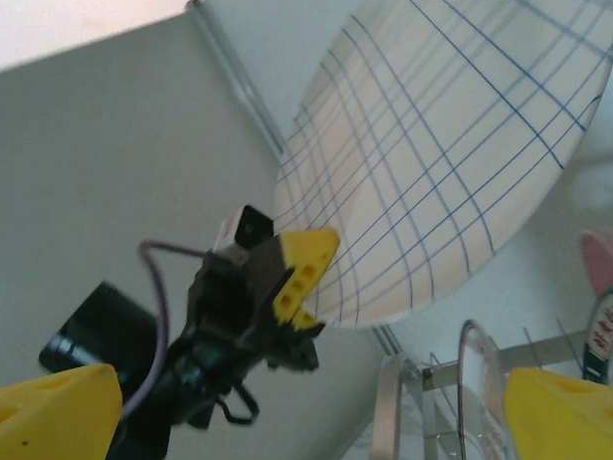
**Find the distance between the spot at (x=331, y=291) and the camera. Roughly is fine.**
About 24 centimetres.

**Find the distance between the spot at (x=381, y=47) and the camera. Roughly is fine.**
About 28 centimetres.

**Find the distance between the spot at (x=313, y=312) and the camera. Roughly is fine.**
About 24 centimetres.

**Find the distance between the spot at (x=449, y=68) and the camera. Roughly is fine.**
About 22 centimetres.

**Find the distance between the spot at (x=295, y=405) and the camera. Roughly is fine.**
About 85 centimetres.

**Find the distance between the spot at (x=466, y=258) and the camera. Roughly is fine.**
About 17 centimetres.

